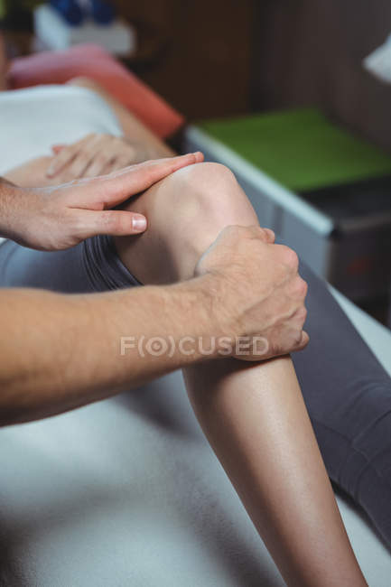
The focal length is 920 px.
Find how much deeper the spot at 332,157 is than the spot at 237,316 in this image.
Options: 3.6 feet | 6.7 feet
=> 3.6 feet
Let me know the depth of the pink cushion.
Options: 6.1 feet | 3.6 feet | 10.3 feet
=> 6.1 feet
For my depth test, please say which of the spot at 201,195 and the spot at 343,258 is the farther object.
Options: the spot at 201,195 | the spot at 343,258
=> the spot at 343,258
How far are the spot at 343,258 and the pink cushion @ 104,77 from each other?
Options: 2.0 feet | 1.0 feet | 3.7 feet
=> 2.0 feet
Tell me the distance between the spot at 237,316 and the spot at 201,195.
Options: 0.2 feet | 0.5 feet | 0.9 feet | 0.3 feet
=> 0.5 feet
